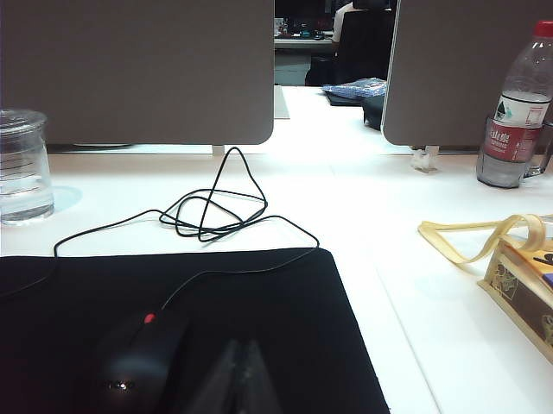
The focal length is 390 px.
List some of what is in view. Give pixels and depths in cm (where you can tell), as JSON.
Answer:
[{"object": "yellow strap", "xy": [535, 232], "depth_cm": 33.6}, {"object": "water bottle", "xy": [518, 113]}]

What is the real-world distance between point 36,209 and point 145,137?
0.256 meters

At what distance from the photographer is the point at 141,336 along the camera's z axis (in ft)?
0.938

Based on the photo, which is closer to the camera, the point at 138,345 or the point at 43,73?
the point at 138,345

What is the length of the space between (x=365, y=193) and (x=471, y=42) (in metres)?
0.320

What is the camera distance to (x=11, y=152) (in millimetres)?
444

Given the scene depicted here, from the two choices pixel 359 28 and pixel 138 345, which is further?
pixel 359 28

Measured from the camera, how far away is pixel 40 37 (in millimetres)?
621

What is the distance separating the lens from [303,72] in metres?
3.853

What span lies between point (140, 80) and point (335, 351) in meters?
0.551

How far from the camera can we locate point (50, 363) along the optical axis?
294 mm

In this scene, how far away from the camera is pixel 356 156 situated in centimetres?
73.7

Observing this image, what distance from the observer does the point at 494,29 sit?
643 mm

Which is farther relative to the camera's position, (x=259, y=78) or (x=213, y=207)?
(x=259, y=78)

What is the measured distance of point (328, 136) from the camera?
85.0 cm

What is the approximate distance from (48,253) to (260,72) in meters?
0.421

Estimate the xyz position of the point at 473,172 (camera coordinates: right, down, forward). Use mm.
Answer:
(326, -56, 671)

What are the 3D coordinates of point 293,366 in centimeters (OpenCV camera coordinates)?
(0.9, 12.2, 29.7)
